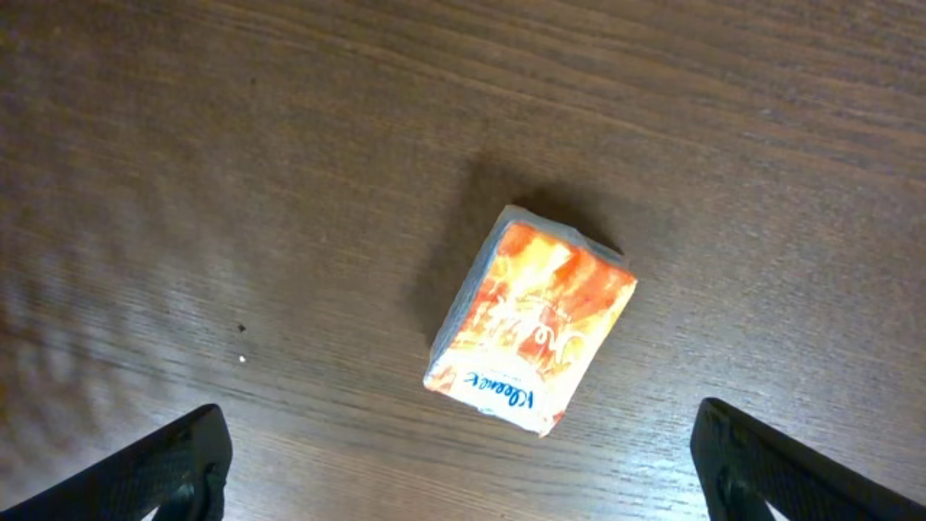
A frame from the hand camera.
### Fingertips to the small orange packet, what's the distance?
around 8.0 centimetres

